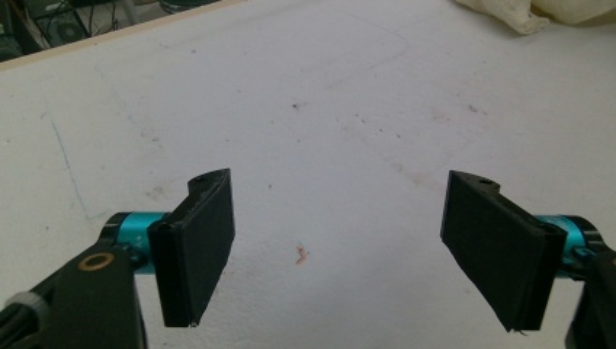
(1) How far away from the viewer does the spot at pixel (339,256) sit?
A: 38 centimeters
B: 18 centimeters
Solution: B
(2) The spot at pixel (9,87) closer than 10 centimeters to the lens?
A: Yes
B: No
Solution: B
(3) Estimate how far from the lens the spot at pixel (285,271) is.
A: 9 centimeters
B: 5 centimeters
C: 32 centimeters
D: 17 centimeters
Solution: D
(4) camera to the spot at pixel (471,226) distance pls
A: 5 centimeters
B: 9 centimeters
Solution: B
